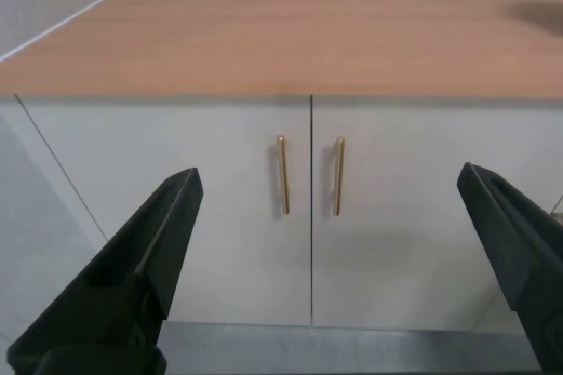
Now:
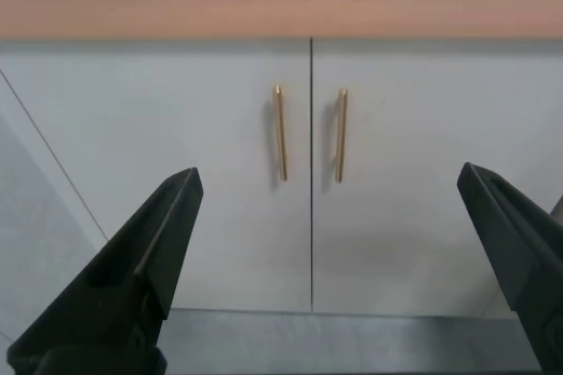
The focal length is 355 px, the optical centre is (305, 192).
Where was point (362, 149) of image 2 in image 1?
[358, 185]
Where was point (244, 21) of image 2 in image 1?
[252, 81]
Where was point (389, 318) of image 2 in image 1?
[385, 330]
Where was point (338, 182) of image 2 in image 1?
[336, 214]
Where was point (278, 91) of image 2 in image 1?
[281, 139]
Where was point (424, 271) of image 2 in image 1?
[417, 290]
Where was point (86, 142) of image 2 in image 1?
[105, 178]
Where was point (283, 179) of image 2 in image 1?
[285, 212]
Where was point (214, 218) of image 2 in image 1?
[221, 243]
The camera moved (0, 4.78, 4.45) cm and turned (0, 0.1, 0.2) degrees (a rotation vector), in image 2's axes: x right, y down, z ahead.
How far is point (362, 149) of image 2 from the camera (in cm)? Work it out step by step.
Same point in image 1: (358, 185)
Lens distortion: small
With the camera's turn undone = (358, 185) rotated by (0, -0.1, -0.2) degrees = (357, 185)
Shift in y = 185 − 149 = 36 px
Pixels from centre = 185 − 192 = -7 px
Depth = (focal length × move down − pixels from centre × move ahead) / shift = (355 × 4.78 − (-7) × 4.45) / 36 = (1696.9 − (-31.15)) / 36 = 1728.05 / 36 = 48.0 cm
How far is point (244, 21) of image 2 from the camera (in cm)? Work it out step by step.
Same point in image 1: (252, 81)
Lens distortion: small
With the camera's turn undone = (252, 81) rotated by (0, -0.1, -0.2) degrees = (251, 81)
Shift in y = 81 − 21 = 60 px
Pixels from centre = 81 − 192 = -111 px
Depth = (focal length × move down − pixels from centre × move ahead) / shift = (355 × 4.78 − (-111) × 4.45) / 60 = (1696.9 − (-493.95)) / 60 = 2190.85 / 60 = 36.5 cm
